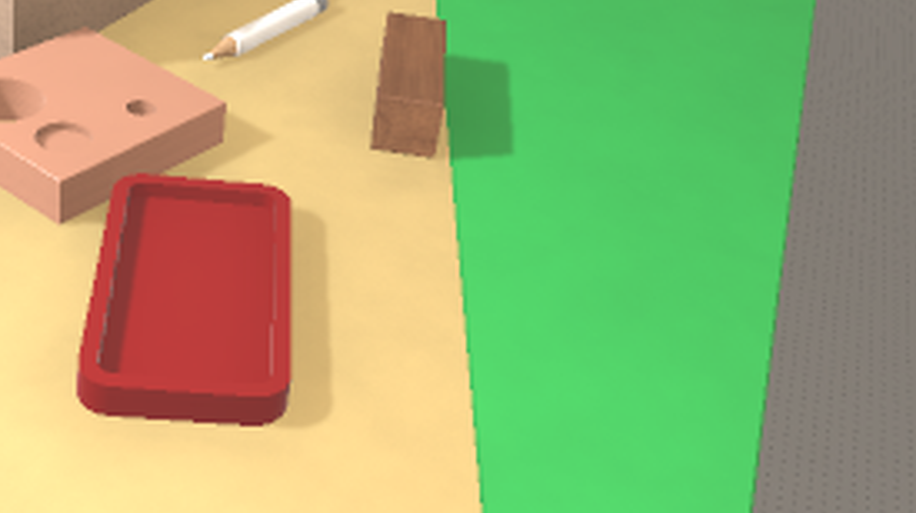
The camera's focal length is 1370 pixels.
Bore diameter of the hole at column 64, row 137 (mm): 33mm
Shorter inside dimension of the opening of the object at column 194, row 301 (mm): 83mm
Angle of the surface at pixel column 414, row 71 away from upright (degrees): 90°
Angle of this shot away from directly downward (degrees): 55°
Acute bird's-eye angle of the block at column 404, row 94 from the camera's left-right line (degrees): 90°
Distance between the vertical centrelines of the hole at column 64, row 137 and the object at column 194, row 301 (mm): 132mm
